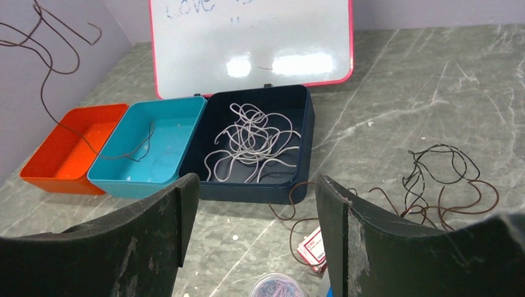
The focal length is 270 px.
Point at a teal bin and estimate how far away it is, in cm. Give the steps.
Location: (150, 160)
Edge pixels: (119, 196), (181, 98)
Size in pixels = sqrt((181 - 119)**2 + (196 - 98)**2) = 116 px
Physical size ~ 20.8 cm
Depth = focal length * physical size / size in pixels = 270 * 20.8 / 116 = 48.4 cm
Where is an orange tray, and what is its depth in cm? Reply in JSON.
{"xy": [55, 169], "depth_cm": 58.3}
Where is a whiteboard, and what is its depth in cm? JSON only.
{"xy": [234, 44], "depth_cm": 50.7}
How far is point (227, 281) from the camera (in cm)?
34.2
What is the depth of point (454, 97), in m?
0.406
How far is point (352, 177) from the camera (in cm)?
37.7
